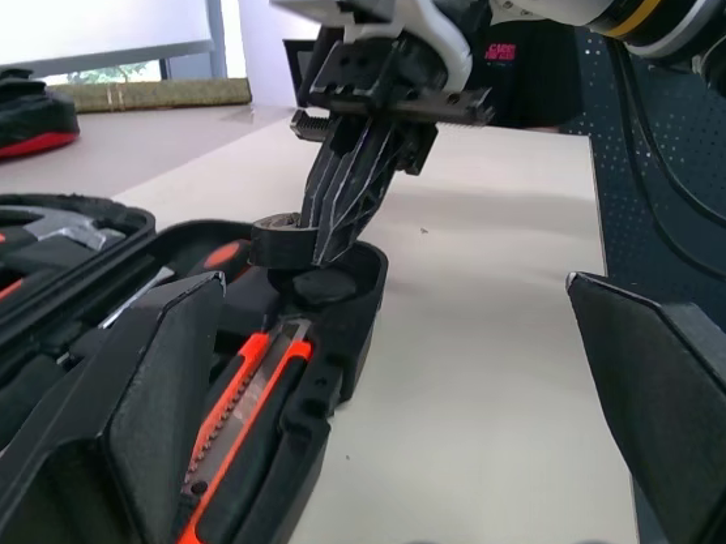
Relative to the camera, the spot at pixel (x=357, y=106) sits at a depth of 21.6 cm.
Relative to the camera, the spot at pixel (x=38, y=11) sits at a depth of 83.0 cm.
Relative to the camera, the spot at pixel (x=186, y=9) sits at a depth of 115.7 cm.
